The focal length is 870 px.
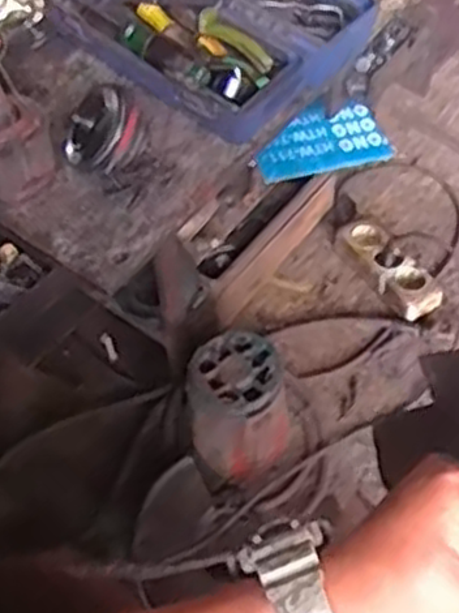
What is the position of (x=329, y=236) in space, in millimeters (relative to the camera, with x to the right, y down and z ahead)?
(136, -95, 1185)

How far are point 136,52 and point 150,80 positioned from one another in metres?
0.03

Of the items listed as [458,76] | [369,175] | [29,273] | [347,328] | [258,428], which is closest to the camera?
[29,273]

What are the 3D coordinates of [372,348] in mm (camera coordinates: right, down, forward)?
(174, 51, 1068)

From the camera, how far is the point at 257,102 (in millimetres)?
807

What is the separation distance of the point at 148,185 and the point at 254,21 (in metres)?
0.20

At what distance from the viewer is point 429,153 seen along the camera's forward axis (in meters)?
1.26

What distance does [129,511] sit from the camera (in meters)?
0.97

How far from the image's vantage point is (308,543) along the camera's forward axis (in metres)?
0.42

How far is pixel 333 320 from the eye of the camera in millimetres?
1096

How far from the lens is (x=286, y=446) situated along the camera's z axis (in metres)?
0.99

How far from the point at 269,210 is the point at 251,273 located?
0.09 m

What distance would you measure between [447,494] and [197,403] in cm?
51.3

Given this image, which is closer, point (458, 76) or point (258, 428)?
point (258, 428)

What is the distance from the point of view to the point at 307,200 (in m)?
1.13

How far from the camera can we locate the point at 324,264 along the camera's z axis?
3.802 ft

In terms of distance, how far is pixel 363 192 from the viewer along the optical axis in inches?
48.04

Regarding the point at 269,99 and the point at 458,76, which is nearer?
the point at 269,99

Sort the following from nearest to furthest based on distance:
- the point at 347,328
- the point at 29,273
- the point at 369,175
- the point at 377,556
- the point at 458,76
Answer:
1. the point at 377,556
2. the point at 29,273
3. the point at 347,328
4. the point at 369,175
5. the point at 458,76

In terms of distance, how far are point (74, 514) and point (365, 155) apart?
0.57 metres

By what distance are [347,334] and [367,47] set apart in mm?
350

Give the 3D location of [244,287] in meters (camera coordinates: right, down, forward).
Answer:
(0.019, -0.024, 1.082)

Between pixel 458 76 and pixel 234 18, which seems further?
pixel 458 76
